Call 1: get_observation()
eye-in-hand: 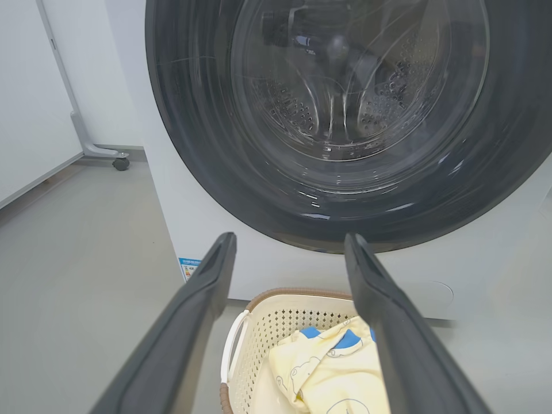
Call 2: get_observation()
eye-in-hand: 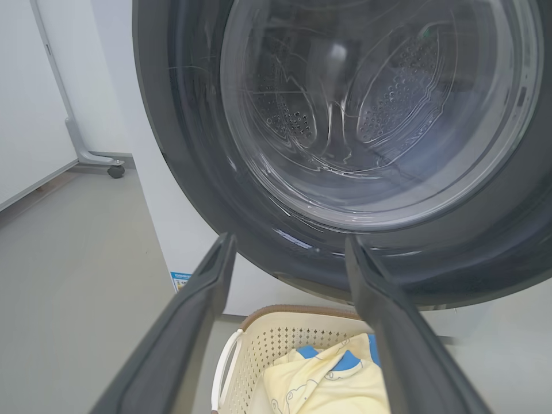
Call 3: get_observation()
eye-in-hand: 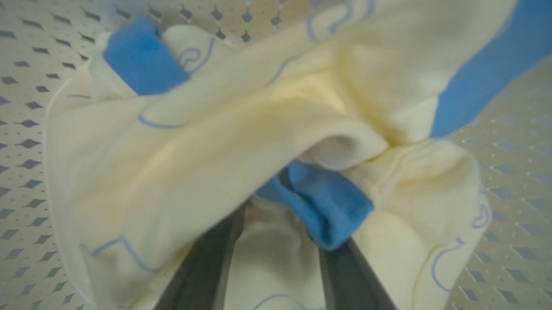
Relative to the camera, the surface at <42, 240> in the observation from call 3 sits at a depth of 5.1 inches.
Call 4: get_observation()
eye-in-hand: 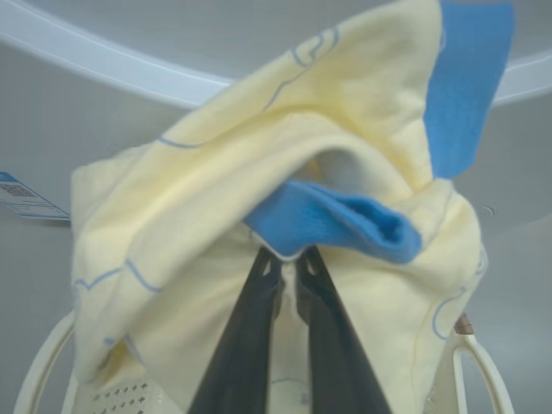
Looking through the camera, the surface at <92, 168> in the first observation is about 46.2 inches away.
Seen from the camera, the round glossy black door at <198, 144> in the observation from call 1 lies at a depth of 14.5 inches.
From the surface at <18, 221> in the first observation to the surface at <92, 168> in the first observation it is 14.1 inches.
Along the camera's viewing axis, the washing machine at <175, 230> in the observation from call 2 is 18.0 inches out.
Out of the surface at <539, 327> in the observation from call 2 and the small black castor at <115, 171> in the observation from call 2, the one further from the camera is the small black castor at <115, 171> in the observation from call 2.
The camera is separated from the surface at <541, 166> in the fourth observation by 7.2 inches.
